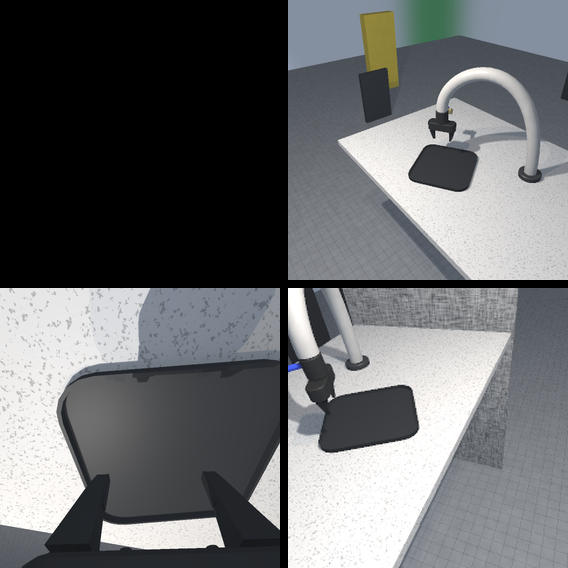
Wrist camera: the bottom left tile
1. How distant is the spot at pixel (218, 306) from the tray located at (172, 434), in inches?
4.9 inches
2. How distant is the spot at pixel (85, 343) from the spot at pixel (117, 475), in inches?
6.6 inches
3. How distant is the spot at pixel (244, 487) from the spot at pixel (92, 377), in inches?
11.0 inches
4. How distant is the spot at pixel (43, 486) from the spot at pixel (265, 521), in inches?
10.5 inches
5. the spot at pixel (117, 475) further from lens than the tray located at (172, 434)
yep
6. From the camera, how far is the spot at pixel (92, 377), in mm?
145 millimetres
